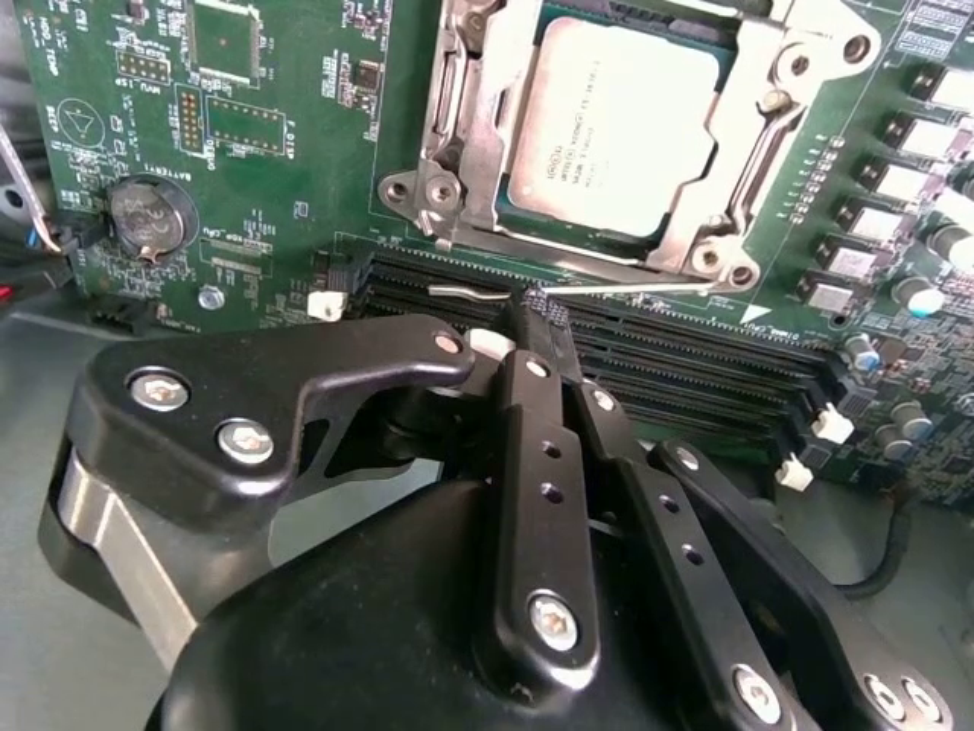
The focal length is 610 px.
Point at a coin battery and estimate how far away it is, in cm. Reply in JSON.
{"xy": [145, 218], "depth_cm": 16.3}
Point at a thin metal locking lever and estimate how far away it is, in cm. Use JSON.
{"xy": [452, 291], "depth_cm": 16.8}
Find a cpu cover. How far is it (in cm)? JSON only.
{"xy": [458, 124], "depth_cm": 14.1}
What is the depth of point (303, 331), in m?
0.099
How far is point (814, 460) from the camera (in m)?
0.172
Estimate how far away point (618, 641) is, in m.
0.075
